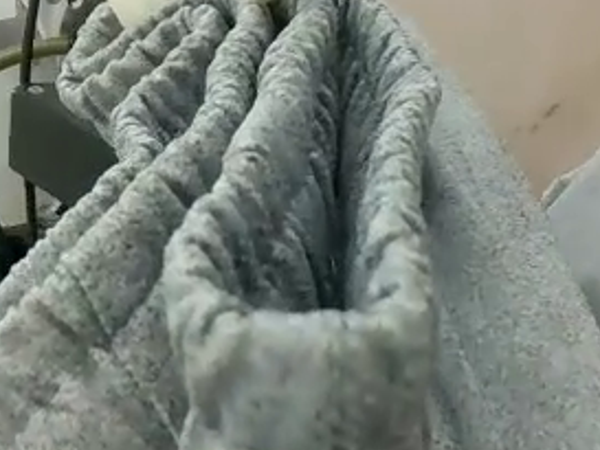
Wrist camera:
What is the depth value of pixel x=93, y=409? -> Approx. 89mm.
What is the depth value of pixel x=445, y=31? -> Approx. 547mm.
What is the depth value of pixel x=473, y=442? -> Approx. 90mm.
What is the depth value of pixel x=302, y=192? -> Approx. 101mm.
What is the depth value of pixel x=467, y=264? -> Approx. 101mm.
